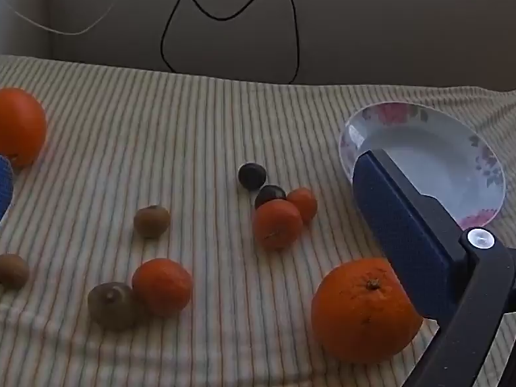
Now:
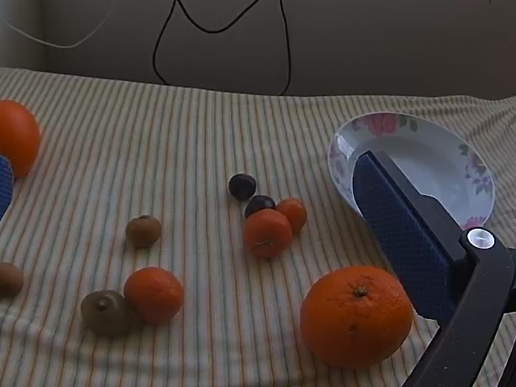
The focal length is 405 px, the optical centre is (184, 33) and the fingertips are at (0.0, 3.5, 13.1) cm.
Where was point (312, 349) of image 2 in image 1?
[322, 343]
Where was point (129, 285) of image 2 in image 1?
[137, 277]
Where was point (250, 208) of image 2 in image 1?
[260, 198]
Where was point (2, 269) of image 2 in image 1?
[7, 260]
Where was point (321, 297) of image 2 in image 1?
[333, 290]
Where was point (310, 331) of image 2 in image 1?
[320, 325]
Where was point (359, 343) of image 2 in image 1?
[371, 336]
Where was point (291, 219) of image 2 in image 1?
[302, 210]
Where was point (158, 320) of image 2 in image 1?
[167, 313]
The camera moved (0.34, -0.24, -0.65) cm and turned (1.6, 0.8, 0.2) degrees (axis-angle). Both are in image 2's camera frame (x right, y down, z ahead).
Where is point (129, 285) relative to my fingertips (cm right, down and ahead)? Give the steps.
In image 1: (137, 277)
Lens distortion: too large to triangulate
Depth by eye ≈ 21.4 cm
Right of the camera ≈ -3.4 cm
Down from the camera ≈ 15.6 cm
Offset = (right, down, depth) - fingertips = (-3.4, 15.6, 21.4) - (0.0, 3.5, 13.1) = (-3.4, 12.1, 8.3) cm
Is that point where the fingertips would close? no
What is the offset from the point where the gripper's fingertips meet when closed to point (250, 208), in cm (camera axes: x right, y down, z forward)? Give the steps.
In image 1: (260, 198)
Lens distortion: too large to triangulate
Depth by eye ≈ 29.2 cm
Right of the camera ≈ 5.2 cm
Down from the camera ≈ 13.6 cm
Offset = (right, down, depth) - fingertips = (5.2, 13.6, 29.2) - (0.0, 3.5, 13.1) = (5.2, 10.1, 16.1) cm
Is that point where the fingertips would close? no
